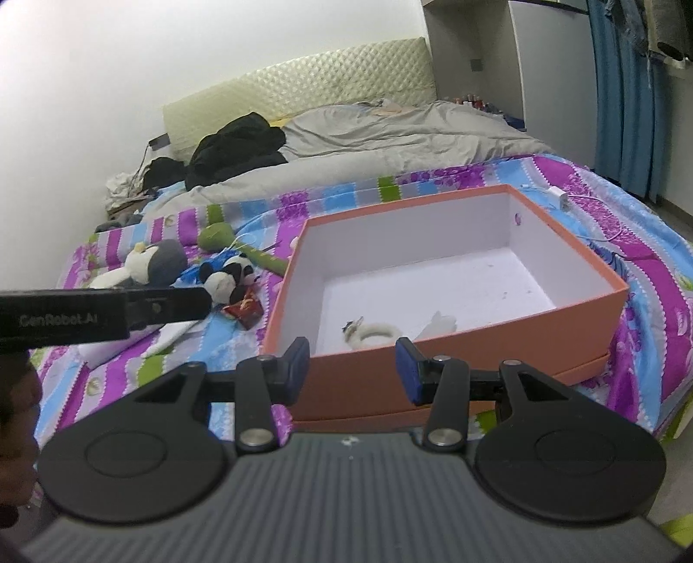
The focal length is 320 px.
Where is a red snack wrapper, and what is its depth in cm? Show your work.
Position in the image: (246, 311)
Edges: (235, 319), (259, 300)
Size in pixels = sqrt((259 - 235)^2 + (319 - 300)^2) = 31 px
Actual size ≈ 5.0 cm
Depth = focal length * actual size / size in pixels = 320 * 5.0 / 31 = 51.6 cm
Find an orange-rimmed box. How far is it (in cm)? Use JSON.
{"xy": [482, 257], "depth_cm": 51.4}
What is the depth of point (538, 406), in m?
0.060
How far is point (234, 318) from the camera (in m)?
0.518
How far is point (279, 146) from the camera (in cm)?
120.4
